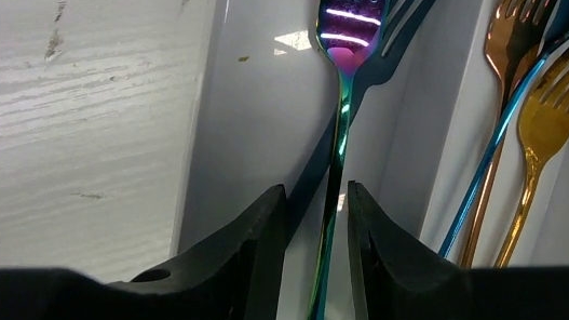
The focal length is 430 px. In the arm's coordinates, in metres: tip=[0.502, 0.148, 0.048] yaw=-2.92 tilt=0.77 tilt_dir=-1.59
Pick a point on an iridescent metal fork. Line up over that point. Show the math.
Iridescent metal fork: at (346, 50)
Going straight down, the gripper lands at: (313, 188)
Error right in the picture ≈ 0.011 m
Error up in the picture ≈ 0.049 m
Picture right, in the arm's axes = (cos(yaw), sin(yaw)) = (cos(-2.92), sin(-2.92)) = (-0.976, -0.220)
Picture up, in the arm's axes = (-sin(yaw), cos(yaw)) = (0.220, -0.976)
Move = error right × picture right + error up × picture up = 0.011 × (-0.976, -0.220) + 0.049 × (0.220, -0.976) = (0.000, -0.050) m
New position = tip + move = (0.502, 0.148) + (0.000, -0.050) = (0.502, 0.098) m
Length of the move = √(0.000² + (-0.050)²) = 0.050 m
Lined up already (within 0.02 m)? 0.050 ≥ 0.02, so no
